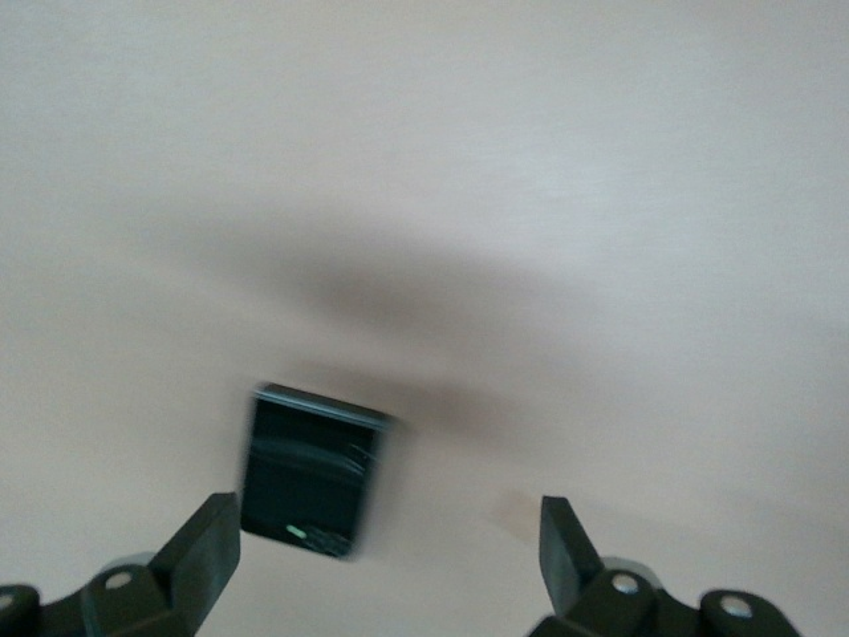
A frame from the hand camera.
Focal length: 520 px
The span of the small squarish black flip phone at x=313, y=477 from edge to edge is 7 cm.
